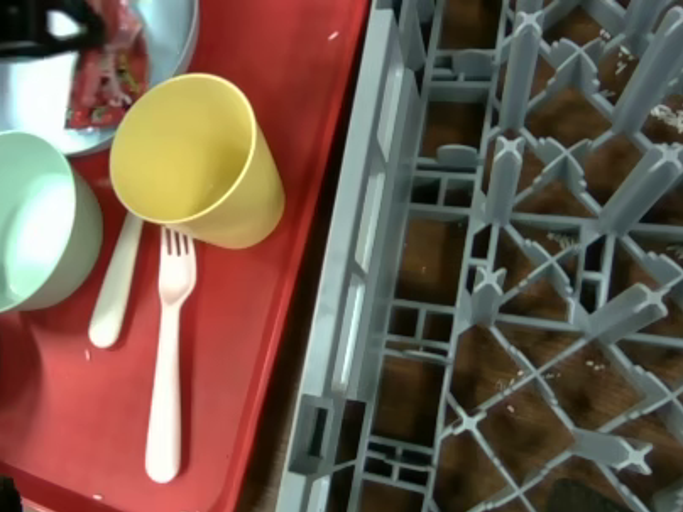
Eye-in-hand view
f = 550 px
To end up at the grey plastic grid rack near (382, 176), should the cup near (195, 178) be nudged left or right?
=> right
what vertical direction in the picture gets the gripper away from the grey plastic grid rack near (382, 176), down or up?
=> down
